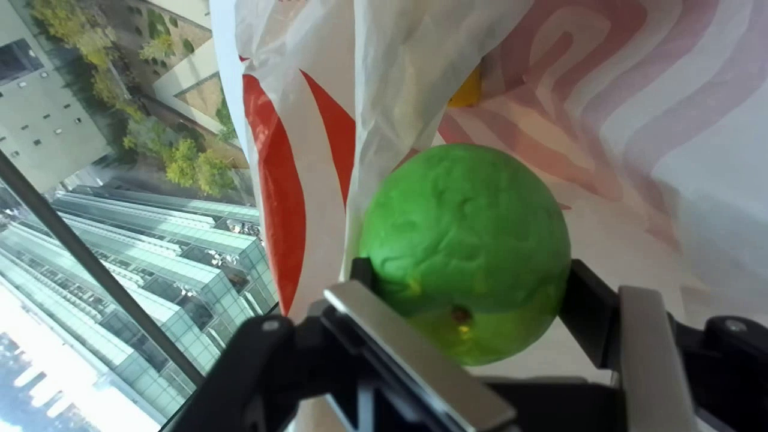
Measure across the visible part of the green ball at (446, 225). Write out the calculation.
Actual span ≈ 7.1 cm
Edge pixels: (388, 176), (554, 318)
Apparent span = √((554 - 388)² + (318 - 176)²) = 218 px
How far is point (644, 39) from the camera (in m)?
0.229
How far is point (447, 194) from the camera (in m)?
0.135
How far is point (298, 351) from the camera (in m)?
0.110
